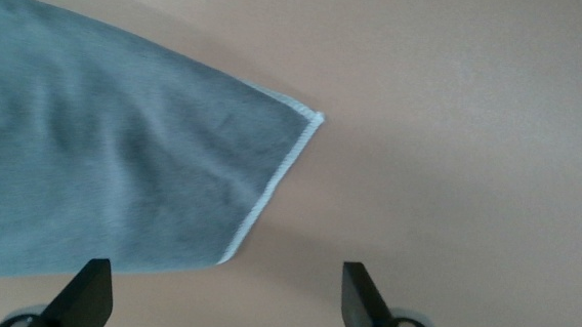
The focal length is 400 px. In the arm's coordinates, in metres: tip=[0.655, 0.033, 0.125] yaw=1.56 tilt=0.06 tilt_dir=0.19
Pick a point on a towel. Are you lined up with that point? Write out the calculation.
Towel: pixel (99, 155)
Where the gripper would land: (237, 181)
Offset right in the picture ≈ -0.095 m
Offset up in the picture ≈ 0.020 m
Picture right, in the arm's axes = (cos(yaw), sin(yaw)) = (cos(1.56), sin(1.56)) = (0.011, 1.000)
Picture up, in the arm's axes = (-sin(yaw), cos(yaw)) = (-1.000, 0.011)
Move = offset right × picture right + offset up × picture up = -0.095 × (0.011, 1.000) + 0.020 × (-1.000, 0.011) = (-0.021, -0.095) m
Target = tip + move = (0.655, 0.033) + (-0.021, -0.095) = (0.634, -0.062) m
Length of the move = √((-0.021)² + (-0.095)²) = 0.097 m
Lined up (within 0.02 m)? 0.097 ≥ 0.02, so no
